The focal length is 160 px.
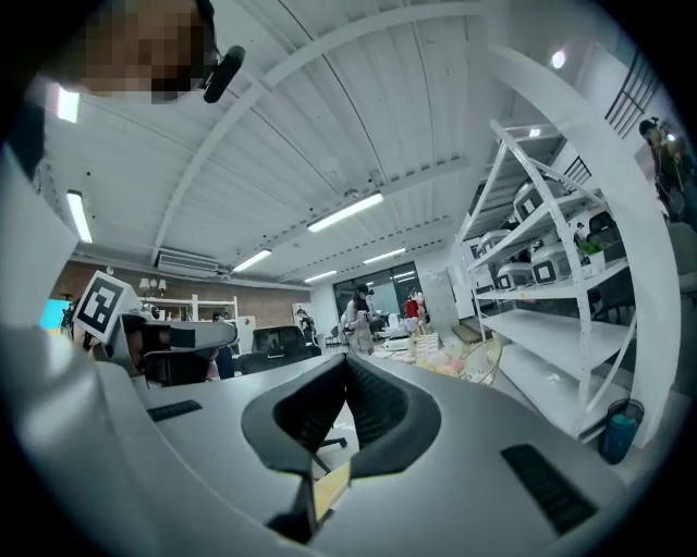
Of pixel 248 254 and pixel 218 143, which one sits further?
pixel 248 254

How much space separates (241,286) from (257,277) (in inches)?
24.07

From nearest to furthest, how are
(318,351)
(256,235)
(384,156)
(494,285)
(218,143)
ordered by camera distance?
(318,351) → (218,143) → (384,156) → (256,235) → (494,285)

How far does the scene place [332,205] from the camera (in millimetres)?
2576

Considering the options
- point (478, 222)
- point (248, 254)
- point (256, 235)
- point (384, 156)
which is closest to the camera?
point (478, 222)

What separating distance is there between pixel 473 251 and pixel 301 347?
5571mm

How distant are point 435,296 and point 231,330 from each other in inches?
209.69

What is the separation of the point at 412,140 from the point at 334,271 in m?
3.820

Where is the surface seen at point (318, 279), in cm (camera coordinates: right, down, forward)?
(-95.1, 14.8, 517.8)

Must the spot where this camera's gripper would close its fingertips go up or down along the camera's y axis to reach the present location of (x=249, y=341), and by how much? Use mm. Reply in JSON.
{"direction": "down", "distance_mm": 1622}

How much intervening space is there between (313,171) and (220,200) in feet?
4.532

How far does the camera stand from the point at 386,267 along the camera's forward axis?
504.8cm

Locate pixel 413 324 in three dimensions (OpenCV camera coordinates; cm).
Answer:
(49.2, 38.3, 117.0)

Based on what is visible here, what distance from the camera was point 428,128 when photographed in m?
1.415

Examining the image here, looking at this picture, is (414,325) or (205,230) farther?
(205,230)

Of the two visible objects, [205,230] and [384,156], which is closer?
[384,156]

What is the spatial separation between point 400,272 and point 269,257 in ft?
12.393

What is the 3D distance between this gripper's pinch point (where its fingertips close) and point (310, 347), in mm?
957

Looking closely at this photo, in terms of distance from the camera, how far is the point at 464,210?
9.863 feet

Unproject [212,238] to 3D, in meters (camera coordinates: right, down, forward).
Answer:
(-2.589, -0.682, 2.589)

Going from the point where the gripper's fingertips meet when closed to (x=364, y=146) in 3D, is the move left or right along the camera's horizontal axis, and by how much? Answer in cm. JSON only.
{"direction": "right", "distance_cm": 19.1}

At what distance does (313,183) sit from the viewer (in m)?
2.045

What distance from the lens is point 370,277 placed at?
205.83 inches

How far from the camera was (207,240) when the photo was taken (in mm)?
2573

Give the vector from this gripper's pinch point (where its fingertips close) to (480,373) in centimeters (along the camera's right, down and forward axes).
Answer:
(106.4, 74.2, 87.7)

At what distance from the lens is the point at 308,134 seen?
53.53 inches

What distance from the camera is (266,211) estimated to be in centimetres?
236.1
